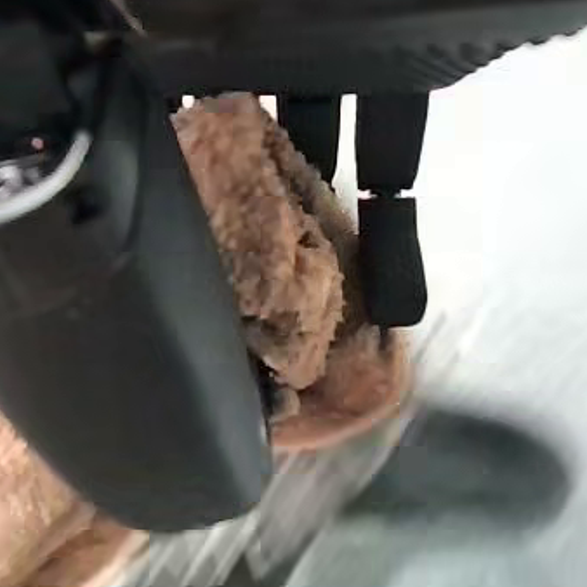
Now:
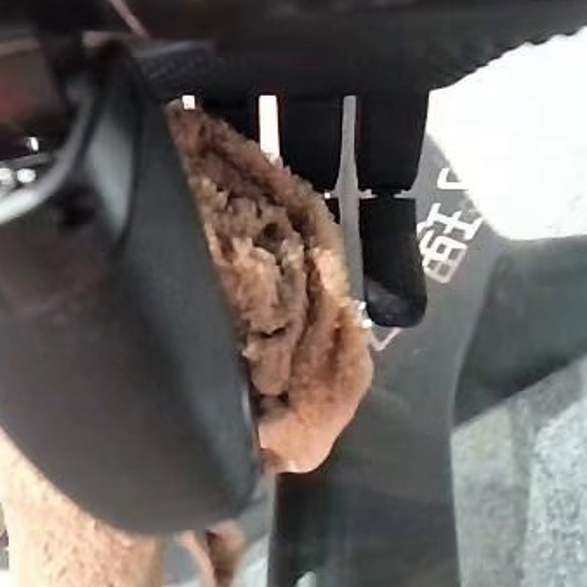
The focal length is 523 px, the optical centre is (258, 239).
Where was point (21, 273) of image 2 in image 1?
on the gripper
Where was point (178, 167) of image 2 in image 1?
on the gripper
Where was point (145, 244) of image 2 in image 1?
on the gripper
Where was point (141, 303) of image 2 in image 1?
on the gripper
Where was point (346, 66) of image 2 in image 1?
on the gripper
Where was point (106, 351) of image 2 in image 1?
on the gripper
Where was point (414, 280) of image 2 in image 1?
on the gripper
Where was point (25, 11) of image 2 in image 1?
on the gripper
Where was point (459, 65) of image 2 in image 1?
on the gripper
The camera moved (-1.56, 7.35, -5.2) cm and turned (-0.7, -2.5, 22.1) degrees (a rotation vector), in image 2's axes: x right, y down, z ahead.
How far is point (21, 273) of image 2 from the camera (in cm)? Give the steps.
In image 1: it moves with the camera, so can't triangulate
Estimated depth ≈ 5.5 cm
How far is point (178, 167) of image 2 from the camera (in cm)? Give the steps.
In image 1: it moves with the camera, so can't triangulate
Estimated depth ≈ 7.1 cm
